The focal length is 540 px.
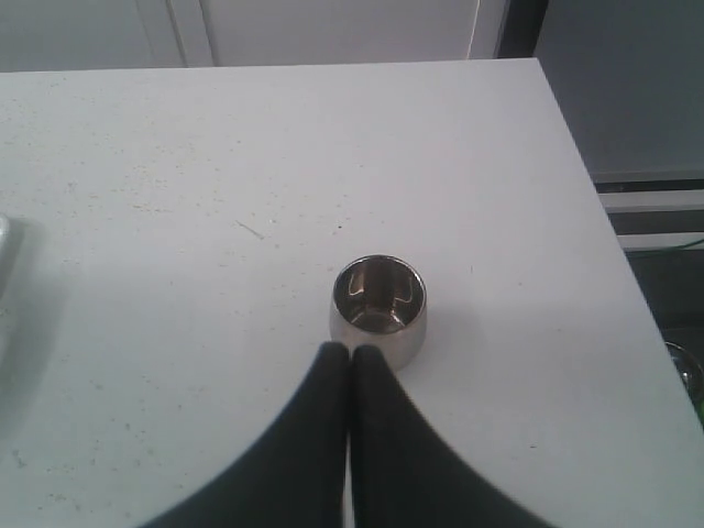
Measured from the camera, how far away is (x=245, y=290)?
0.48 m

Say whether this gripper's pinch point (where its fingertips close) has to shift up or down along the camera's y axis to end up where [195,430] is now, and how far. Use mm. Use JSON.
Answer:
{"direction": "down", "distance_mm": 109}

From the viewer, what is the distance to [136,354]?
441 mm

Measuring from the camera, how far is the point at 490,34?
79.6 centimetres

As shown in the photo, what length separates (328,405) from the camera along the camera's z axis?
0.09m

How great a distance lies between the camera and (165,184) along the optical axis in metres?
0.56

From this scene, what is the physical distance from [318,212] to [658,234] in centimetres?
93.7

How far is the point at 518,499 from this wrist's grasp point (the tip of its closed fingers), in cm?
30.7

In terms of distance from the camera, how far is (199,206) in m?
0.54

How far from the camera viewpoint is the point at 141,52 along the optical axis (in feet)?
2.58

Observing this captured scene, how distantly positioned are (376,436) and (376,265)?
329mm

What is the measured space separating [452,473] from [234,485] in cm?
2.8

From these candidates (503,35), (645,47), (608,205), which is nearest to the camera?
(503,35)

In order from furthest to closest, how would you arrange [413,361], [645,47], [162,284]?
1. [645,47]
2. [162,284]
3. [413,361]

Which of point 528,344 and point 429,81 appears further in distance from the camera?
point 429,81

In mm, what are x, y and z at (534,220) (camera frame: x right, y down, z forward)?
(175, -18, 520)

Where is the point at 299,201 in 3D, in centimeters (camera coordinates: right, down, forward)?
(-5.1, -3.8, 54.4)

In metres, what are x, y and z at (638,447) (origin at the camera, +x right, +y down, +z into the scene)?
(0.203, 0.147, 0.386)

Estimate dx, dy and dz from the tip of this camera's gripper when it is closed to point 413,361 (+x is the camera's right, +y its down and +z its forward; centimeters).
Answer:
(5.0, 6.5, 31.1)

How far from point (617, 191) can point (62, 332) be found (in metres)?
1.15

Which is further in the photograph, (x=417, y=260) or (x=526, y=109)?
(x=526, y=109)

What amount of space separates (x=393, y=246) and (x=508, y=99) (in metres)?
0.26

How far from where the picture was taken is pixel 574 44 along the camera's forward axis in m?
0.86

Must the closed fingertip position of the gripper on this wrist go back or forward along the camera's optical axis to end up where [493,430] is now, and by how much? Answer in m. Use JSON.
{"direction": "forward", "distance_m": 0.276}

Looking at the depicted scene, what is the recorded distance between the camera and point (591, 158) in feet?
3.53

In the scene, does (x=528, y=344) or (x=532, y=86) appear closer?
(x=528, y=344)

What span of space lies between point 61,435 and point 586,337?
410mm
